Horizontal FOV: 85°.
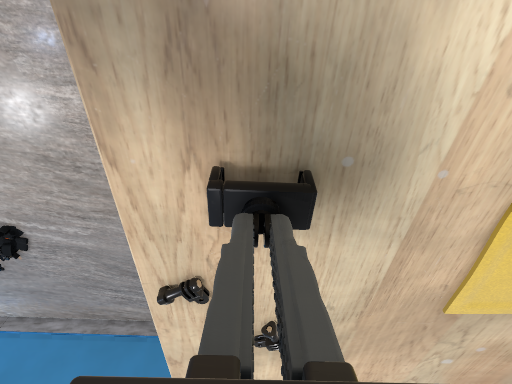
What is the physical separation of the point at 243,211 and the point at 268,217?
0.016m

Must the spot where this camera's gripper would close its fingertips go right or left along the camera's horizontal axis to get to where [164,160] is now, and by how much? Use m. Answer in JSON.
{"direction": "left", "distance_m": 0.069}

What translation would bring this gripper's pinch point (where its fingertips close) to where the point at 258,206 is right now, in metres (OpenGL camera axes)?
(-0.002, 0.012, 0.003)

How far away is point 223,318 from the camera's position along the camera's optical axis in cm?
8.4

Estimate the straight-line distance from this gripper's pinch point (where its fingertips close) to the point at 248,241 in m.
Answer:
0.036

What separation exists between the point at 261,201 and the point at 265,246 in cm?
2.6

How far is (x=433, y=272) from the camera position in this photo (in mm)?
273

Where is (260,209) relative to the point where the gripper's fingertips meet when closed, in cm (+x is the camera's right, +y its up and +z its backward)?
(0.0, 1.0, 0.2)

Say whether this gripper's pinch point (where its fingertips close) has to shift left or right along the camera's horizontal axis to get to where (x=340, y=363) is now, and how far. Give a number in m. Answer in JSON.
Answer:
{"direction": "right", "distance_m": 0.018}

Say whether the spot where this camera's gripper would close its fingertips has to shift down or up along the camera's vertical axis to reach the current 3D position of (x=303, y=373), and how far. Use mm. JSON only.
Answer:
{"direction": "down", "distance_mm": 24}

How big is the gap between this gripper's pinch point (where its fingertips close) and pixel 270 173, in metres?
0.053

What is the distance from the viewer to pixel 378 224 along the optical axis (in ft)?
0.776

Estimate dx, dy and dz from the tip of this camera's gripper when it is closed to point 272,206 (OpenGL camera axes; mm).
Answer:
(7, 12, 2)

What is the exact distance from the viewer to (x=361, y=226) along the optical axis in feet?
0.781

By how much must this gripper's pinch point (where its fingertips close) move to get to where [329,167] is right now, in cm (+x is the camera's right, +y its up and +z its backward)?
(5.0, 3.8, -3.7)

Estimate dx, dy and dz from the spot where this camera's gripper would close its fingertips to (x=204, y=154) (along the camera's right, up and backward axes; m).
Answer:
(-0.039, 0.047, -0.031)

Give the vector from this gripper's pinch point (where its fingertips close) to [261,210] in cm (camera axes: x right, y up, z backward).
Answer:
(0.0, 1.0, 0.2)

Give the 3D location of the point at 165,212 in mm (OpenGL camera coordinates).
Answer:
(-74, -17, -230)

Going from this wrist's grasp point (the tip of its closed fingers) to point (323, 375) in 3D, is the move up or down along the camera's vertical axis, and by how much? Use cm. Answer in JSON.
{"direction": "down", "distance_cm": 2.3}
